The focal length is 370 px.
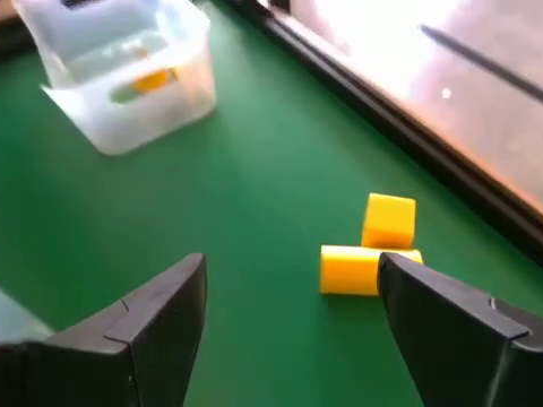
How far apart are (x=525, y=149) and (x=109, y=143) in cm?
143.6

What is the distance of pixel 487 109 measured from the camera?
1437 millimetres

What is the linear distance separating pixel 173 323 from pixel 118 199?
0.814ft

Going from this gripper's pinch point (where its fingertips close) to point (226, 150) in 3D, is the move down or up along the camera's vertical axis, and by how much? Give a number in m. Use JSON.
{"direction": "up", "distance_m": 0.065}

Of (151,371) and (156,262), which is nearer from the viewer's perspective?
(151,371)

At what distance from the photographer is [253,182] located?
0.299 metres

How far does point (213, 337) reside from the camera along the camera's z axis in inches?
9.15

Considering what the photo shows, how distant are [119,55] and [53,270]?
0.254m

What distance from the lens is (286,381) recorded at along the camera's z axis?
21.5 centimetres

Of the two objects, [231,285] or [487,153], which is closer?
[231,285]

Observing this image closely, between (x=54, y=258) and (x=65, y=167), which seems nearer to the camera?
(x=54, y=258)

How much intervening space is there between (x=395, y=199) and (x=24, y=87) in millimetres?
402

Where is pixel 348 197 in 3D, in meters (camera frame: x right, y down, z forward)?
(0.059, -0.005, 0.285)

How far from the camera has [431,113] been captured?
1.445 m

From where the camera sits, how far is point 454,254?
25.3 cm

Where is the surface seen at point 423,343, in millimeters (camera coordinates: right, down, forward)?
(34, 31, 82)

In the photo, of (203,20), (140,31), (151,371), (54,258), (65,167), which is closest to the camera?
(151,371)

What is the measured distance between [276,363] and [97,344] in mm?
183

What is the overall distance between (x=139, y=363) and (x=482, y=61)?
74.90 inches

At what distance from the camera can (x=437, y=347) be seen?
78 millimetres

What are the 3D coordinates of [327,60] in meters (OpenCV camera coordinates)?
(0.053, -0.135, 0.351)

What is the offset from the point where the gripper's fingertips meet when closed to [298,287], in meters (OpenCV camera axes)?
(0.009, 0.037, 0.138)

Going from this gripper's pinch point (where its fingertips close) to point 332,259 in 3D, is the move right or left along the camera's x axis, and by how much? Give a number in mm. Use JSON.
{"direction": "right", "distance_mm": 28}

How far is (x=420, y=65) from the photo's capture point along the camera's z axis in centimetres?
161.7

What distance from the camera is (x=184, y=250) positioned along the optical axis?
269 mm

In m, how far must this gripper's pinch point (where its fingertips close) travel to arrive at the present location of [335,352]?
0.137

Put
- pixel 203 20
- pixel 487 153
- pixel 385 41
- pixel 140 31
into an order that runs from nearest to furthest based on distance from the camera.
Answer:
pixel 203 20
pixel 140 31
pixel 487 153
pixel 385 41
